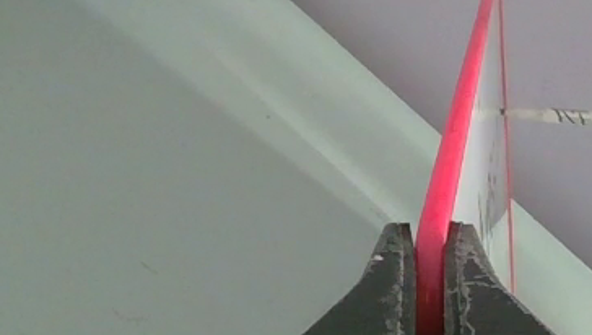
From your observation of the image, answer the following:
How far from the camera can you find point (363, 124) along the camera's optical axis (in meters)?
0.732

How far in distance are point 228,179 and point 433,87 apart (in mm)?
393

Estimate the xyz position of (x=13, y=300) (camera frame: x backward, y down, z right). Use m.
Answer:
(-0.375, 0.064, -0.133)

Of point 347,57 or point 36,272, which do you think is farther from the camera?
point 347,57

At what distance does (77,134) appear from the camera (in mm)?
488

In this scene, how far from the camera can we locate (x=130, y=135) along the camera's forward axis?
0.515 metres

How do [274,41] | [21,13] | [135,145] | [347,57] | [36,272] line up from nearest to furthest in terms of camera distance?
[36,272]
[135,145]
[21,13]
[274,41]
[347,57]

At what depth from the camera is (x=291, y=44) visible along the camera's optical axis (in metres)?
0.779

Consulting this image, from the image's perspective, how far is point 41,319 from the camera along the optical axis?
0.375 metres

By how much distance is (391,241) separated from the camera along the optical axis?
12.9 cm

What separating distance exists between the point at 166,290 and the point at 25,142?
0.125 meters

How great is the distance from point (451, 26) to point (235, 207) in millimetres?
426

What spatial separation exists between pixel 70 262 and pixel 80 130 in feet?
0.369

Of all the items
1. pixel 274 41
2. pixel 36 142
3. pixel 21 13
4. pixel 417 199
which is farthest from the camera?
pixel 274 41

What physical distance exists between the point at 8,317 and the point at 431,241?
0.294 metres

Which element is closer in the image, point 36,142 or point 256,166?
point 36,142

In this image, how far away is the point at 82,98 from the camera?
51.7cm

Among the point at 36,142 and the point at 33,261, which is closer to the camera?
the point at 33,261

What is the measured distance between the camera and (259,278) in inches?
18.79

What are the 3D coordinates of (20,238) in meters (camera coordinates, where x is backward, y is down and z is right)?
(-0.405, 0.037, -0.141)

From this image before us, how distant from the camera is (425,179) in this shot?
72.0cm

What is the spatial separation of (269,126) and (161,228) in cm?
18.8

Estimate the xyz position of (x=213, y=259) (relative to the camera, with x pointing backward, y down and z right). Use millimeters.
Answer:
(-468, 58, -49)
